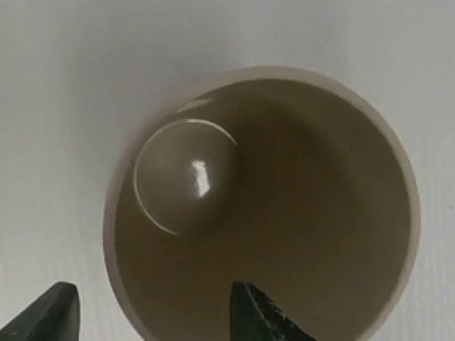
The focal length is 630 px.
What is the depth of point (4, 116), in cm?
23.8
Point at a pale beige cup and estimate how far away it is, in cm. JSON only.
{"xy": [274, 182], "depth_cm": 23.2}
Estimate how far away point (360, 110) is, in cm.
15.1
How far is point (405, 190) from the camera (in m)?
0.155
